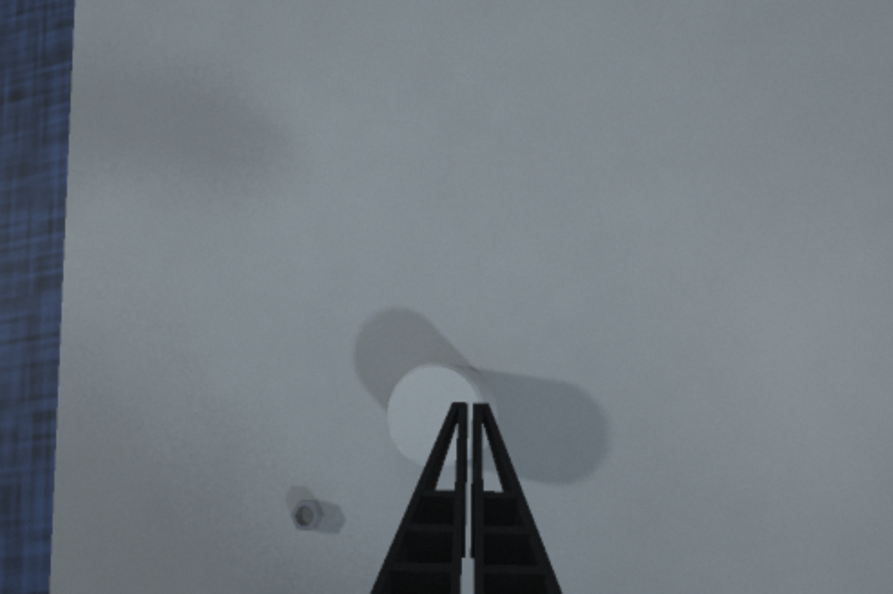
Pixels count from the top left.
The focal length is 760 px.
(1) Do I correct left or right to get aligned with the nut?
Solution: Left.
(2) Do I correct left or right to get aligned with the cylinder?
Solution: Left.
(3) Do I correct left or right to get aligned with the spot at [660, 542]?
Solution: Right.
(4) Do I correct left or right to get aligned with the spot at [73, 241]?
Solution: Left.
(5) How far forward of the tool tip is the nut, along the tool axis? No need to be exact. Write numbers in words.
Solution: Sixty millimetres.
